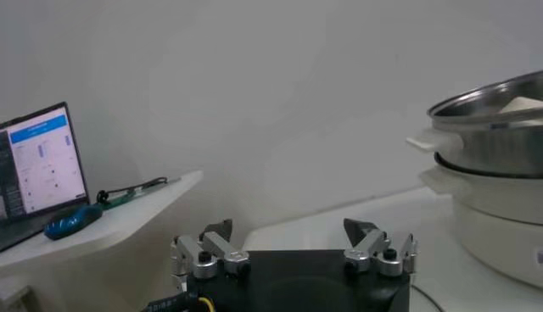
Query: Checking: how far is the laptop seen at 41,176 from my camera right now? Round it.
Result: 67cm.
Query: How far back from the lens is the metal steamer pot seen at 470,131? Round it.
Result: 32cm.
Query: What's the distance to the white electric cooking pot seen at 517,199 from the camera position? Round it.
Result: 31cm.
